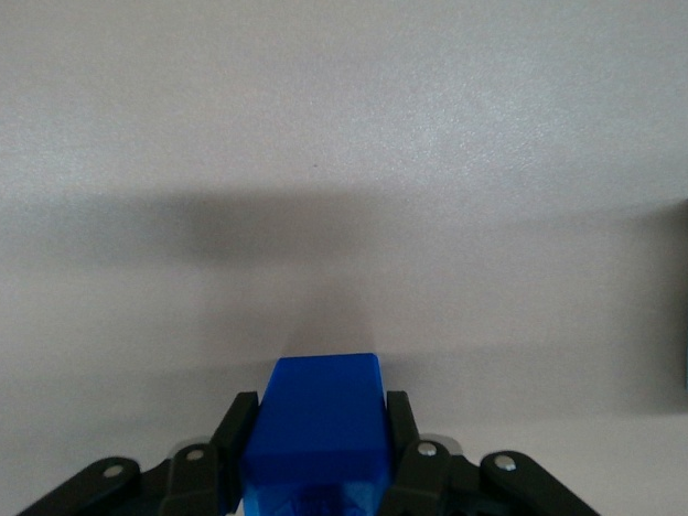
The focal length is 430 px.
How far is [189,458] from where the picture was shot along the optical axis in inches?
4.17

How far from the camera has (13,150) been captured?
0.17 metres

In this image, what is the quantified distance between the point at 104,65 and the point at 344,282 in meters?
0.13

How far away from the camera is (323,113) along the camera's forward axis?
167mm

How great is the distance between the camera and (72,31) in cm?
16.1

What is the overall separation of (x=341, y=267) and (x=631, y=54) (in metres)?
0.14

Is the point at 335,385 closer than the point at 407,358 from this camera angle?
Yes

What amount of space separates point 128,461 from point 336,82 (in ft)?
0.47

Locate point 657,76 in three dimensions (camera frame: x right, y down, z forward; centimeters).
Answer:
(12.4, -7.2, 16.3)

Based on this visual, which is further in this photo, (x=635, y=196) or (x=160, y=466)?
(x=635, y=196)

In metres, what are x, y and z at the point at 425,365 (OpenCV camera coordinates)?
(0.036, 0.048, 0.188)

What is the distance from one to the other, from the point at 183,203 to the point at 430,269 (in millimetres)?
105

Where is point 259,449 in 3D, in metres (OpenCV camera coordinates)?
(-0.024, 0.054, 0.121)

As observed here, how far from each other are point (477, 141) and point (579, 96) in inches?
1.71

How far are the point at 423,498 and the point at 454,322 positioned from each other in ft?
0.36

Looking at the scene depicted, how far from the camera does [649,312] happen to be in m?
0.18

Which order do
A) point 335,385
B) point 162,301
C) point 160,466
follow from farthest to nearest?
1. point 162,301
2. point 335,385
3. point 160,466

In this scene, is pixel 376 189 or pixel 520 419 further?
pixel 520 419

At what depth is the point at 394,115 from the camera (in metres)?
0.17

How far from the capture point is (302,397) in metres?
0.15

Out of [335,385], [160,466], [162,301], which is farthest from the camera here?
[162,301]

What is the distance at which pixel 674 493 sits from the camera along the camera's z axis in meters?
0.20

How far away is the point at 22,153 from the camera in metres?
0.17
